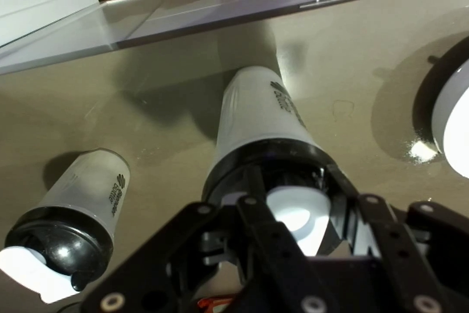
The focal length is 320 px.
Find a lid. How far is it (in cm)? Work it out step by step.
Position in the image: (19, 261)
Endpoints: (3, 249), (68, 296)
Size in pixels = √((68 − 3)² + (296 − 249)²) = 80 px
True size ≈ 7.3 cm
Depth = focal length × true size ÷ size in pixels = 320 × 7.3 ÷ 80 = 29.2 cm
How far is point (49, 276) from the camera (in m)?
0.287
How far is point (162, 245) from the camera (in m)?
0.100
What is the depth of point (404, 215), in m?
0.125
